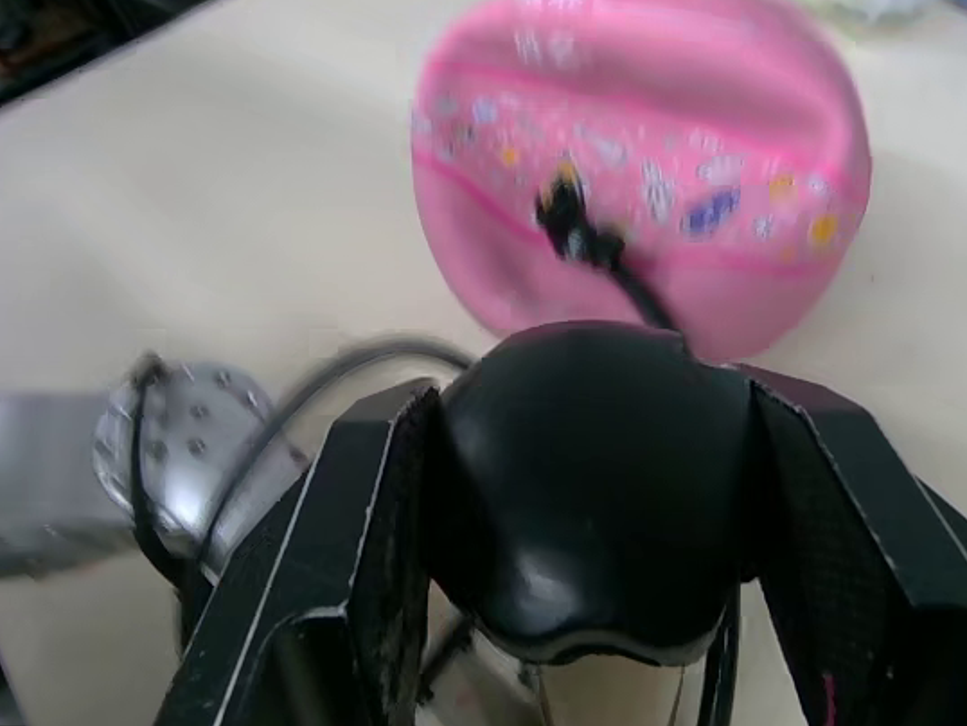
The black handle seen at [590, 502]: how wide in centimetres? Round it.
Answer: Around 4 cm.
